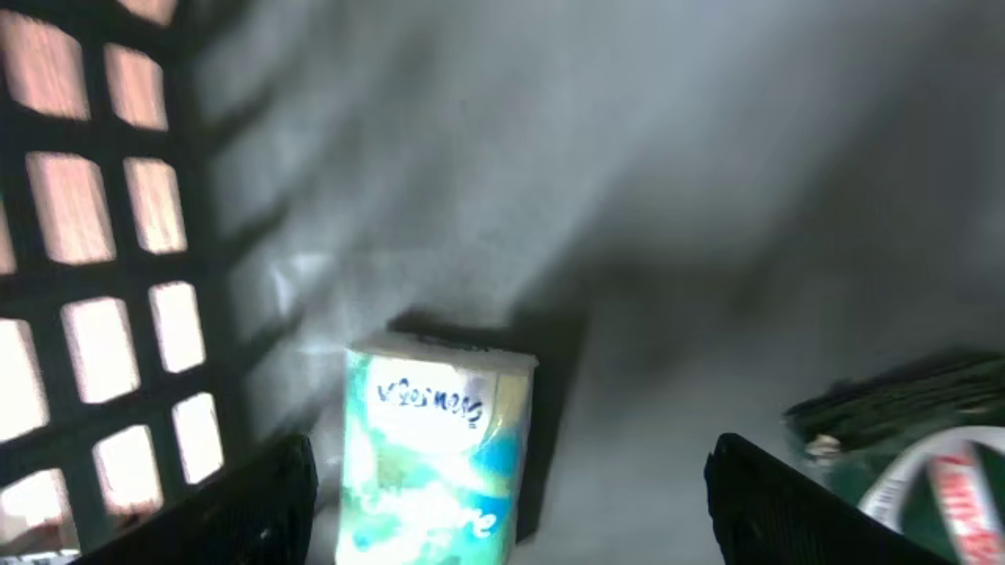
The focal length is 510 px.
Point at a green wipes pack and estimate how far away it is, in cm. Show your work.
Pixel: (437, 394)
Endpoints: (345, 448), (522, 457)
Size in the image = sqrt((522 - 345)^2 + (457 - 448)^2) = 177 px
True size: about 5.2 cm
Depth = focal length * true size / size in the image = 510 * 5.2 / 177 = 15.0 cm
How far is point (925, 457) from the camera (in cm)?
13.0
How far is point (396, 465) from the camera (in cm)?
14.4
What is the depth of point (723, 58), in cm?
14.2
